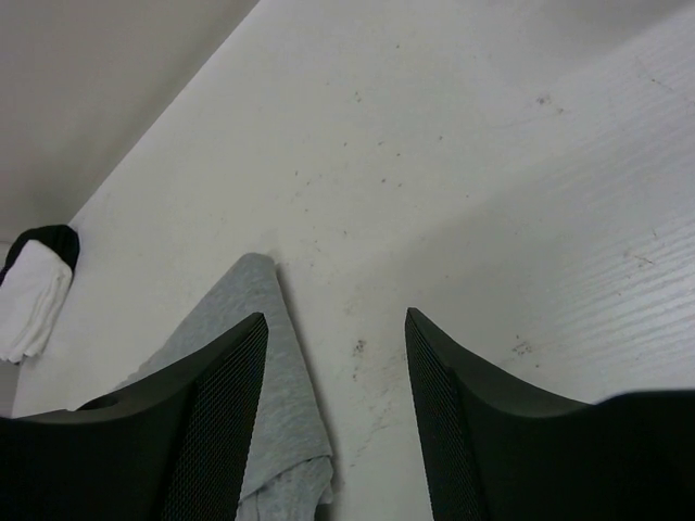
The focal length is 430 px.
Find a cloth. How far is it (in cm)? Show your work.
Position in the image: (35, 288)
Edge pixels: (4, 361), (51, 249)
Apparent size = √((51 − 4)² + (361 − 249)²) = 121 px
Physical size ≈ 18.1 cm
Depth = focal length × physical size / apparent size = 430 × 18.1 / 121 = 64.3 cm
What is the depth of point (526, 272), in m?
0.206
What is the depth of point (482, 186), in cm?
23.5
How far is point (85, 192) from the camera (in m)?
0.756
